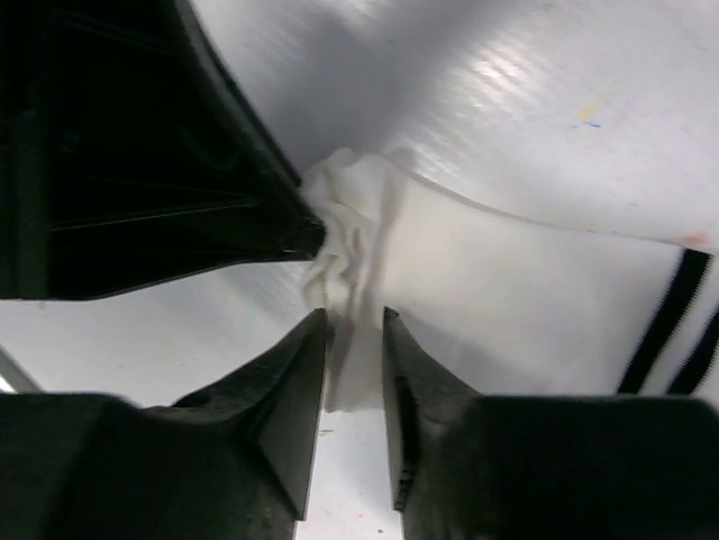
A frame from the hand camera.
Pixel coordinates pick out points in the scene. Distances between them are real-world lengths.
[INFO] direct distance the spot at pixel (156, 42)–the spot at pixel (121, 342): 17.5 cm
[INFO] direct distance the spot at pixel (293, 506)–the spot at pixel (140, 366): 14.7 cm
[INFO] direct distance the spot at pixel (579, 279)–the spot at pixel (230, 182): 10.7 cm
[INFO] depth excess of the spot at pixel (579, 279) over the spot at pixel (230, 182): 2.7 cm
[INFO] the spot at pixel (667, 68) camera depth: 11.9 cm
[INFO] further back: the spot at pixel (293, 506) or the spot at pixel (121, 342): the spot at pixel (121, 342)
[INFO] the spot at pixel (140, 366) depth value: 20.9 cm
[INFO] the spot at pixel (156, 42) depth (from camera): 7.5 cm
